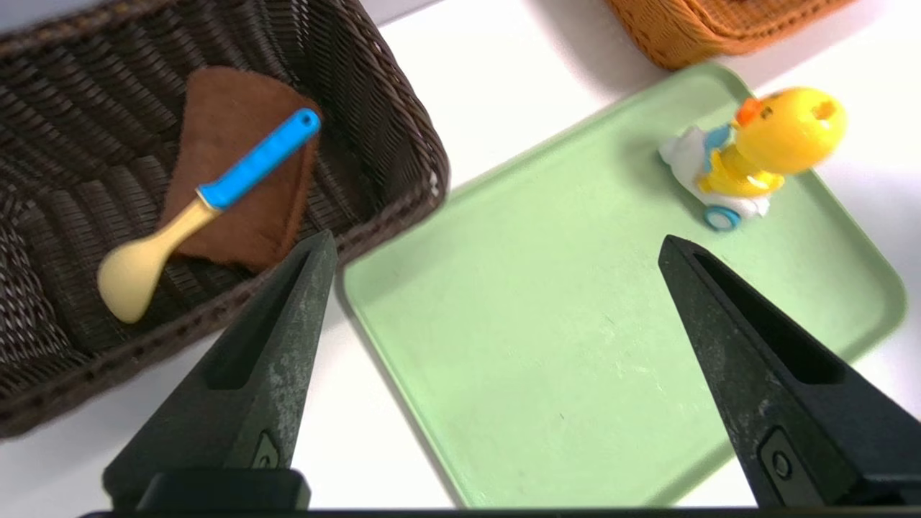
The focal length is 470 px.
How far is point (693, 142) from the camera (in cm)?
34.7
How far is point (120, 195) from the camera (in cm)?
32.7
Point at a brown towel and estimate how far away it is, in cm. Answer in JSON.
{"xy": [241, 103], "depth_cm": 28.3}
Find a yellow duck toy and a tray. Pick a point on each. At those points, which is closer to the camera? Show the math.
Yellow duck toy: at (788, 124), depth: about 27.5 cm
Tray: at (513, 306), depth: about 34.6 cm
Depths: 27.5 < 34.6
Answer: yellow duck toy
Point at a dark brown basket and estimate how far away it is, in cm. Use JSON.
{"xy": [97, 67], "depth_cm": 27.5}
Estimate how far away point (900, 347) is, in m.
0.364
